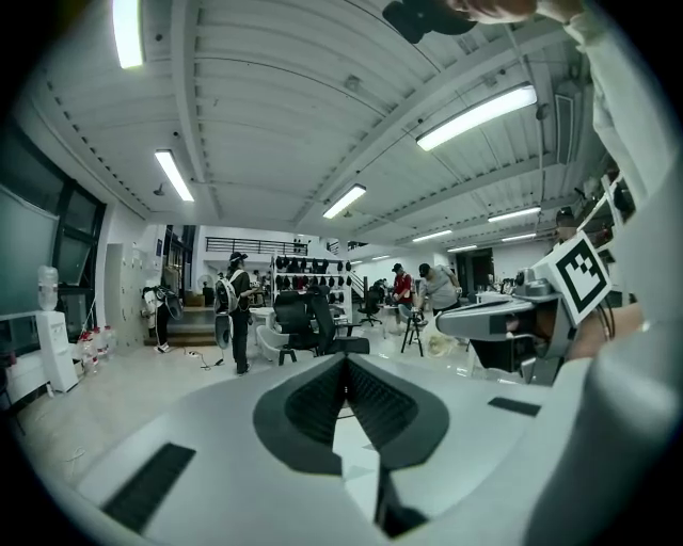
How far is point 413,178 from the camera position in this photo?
2288 mm

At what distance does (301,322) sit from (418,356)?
1.900 metres

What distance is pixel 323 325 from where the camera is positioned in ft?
5.664

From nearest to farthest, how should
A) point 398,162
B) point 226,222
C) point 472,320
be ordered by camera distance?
point 472,320
point 398,162
point 226,222

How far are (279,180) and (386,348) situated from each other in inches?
135.61

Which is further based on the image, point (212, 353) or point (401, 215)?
point (401, 215)

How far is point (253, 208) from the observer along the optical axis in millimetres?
3159

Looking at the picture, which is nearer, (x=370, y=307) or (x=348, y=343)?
(x=348, y=343)

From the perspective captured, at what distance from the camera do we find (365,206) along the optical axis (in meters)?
3.334

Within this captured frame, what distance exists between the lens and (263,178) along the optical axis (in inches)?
87.01

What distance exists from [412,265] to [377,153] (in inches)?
153.89

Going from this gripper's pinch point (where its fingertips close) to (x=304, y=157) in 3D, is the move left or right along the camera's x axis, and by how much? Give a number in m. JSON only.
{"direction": "left", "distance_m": 0.495}

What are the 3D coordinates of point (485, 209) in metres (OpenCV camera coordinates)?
(3.444, -1.559, 2.957)

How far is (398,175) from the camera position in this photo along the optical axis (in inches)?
88.29

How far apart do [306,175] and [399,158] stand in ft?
4.556

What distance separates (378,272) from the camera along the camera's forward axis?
17.603ft

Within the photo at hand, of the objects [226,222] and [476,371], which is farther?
[226,222]

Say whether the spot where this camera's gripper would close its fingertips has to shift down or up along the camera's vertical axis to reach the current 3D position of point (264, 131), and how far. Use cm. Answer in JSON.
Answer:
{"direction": "up", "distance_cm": 164.6}

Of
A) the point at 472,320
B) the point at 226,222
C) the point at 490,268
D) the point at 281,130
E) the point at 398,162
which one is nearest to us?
the point at 472,320

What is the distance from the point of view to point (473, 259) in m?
4.846

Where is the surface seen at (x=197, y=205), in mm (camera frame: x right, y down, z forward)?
(-3042, -1474, 2608)

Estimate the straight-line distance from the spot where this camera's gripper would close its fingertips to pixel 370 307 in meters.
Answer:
4.303

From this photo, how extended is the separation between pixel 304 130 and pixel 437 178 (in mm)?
2143

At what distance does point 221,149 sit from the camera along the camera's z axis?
1.451 meters

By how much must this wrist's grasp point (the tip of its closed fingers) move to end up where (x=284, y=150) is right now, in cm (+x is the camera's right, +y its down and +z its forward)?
(-72.7, -162.2, 158.1)

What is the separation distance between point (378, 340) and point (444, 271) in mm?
1856

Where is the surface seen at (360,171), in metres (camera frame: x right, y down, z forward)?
(0.282, -1.542, 2.157)
